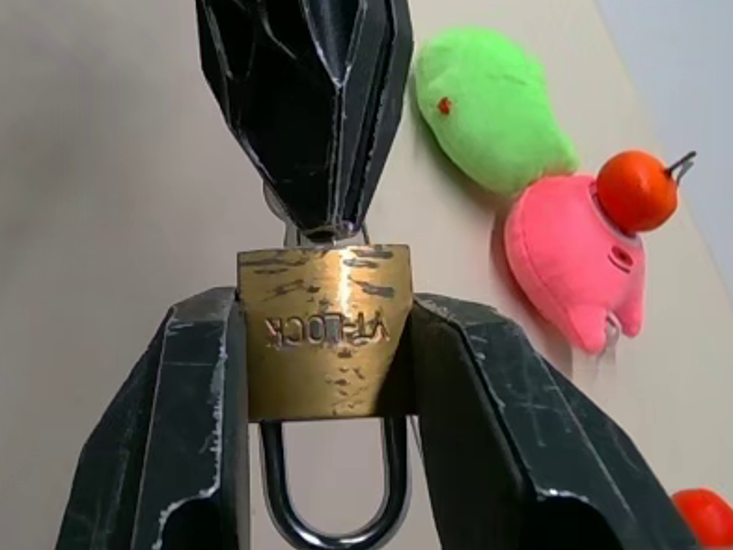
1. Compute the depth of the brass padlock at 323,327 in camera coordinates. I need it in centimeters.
10.1cm.
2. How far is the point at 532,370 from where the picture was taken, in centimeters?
7.8cm.
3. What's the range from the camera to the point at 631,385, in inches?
16.8in.
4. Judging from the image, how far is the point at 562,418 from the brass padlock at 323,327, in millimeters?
39mm.
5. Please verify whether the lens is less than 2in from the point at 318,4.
No.
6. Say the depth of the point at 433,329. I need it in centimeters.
9.4cm.
